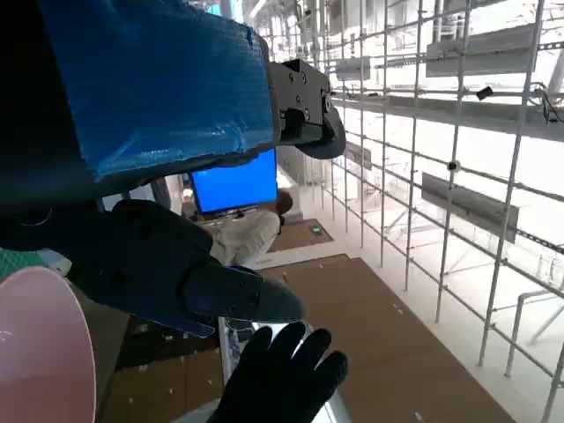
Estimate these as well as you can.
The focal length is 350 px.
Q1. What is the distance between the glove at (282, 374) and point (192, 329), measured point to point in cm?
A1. About 23.3 cm.

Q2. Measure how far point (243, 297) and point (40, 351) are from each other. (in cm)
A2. About 30.6 cm.

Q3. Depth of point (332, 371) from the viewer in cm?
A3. About 29.2 cm.

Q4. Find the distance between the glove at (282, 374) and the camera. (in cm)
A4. About 28.9 cm.

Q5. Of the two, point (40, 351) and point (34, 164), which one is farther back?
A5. Point (40, 351).

